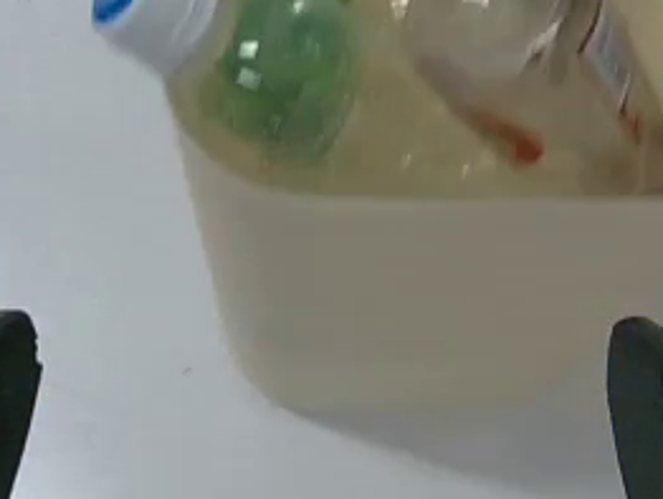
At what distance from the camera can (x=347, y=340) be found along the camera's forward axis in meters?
0.43

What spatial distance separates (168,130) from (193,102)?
0.29 m

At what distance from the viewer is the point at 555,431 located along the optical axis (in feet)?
1.71

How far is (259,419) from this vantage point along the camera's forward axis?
0.52 m

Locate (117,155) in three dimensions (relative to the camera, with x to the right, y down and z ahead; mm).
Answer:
(-123, -54, 572)

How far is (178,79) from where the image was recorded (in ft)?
0.94

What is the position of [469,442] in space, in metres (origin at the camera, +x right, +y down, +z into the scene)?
(0.072, 0.099, 0.517)

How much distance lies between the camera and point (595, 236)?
1.058ft

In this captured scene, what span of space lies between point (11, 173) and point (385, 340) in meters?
0.26

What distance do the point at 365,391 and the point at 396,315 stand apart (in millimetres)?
119

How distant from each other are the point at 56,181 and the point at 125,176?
0.04 metres

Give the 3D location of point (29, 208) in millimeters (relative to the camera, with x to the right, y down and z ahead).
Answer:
(-168, -23, 555)

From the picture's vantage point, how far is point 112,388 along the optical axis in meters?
0.52

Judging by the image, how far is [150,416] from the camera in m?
0.51

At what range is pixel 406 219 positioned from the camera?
0.31m

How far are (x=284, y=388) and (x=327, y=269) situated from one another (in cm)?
16.5

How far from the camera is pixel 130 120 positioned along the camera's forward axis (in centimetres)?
58.2

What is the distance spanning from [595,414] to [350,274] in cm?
23.1
